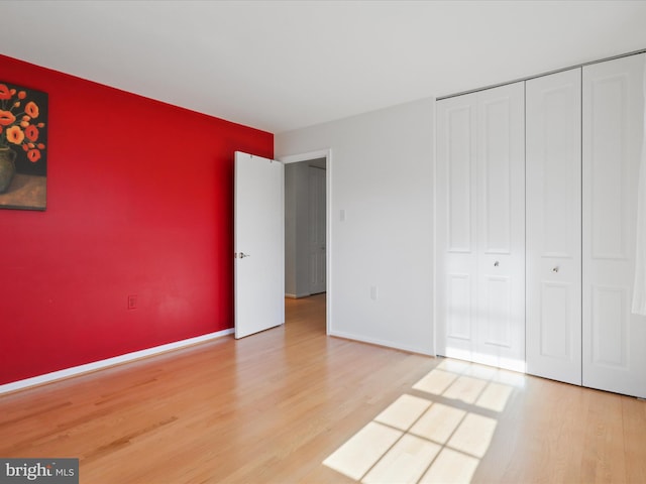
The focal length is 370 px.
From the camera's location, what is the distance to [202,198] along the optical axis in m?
4.05

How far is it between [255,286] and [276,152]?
1.78 meters

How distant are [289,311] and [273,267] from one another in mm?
1265

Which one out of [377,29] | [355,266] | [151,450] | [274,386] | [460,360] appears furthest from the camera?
[355,266]

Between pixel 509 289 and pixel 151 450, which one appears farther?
pixel 509 289

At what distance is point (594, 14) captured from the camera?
2207 millimetres

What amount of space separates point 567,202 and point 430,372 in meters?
1.74

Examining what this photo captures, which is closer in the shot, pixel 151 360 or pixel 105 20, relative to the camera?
pixel 105 20

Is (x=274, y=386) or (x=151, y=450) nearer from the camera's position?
(x=151, y=450)

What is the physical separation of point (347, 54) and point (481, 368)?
9.10ft

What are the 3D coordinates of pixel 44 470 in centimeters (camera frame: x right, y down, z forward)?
(-140, 115, 188)

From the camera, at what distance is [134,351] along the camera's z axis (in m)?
3.46

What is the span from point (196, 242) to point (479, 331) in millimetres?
2952

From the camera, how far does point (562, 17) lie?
2240 mm

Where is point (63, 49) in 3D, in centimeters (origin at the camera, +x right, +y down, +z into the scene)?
(-182, -134, 261)

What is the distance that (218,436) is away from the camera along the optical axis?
7.03 feet

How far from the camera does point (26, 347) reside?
2811 mm

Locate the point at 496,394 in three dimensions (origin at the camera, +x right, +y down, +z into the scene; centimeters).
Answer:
(125, 110, 269)

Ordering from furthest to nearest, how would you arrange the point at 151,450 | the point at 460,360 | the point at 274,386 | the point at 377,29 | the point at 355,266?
the point at 355,266 → the point at 460,360 → the point at 274,386 → the point at 377,29 → the point at 151,450

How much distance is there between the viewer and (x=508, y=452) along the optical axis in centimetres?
198

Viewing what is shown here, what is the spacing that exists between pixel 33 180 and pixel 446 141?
3439 mm

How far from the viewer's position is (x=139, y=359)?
11.3ft

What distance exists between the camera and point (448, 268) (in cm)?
349
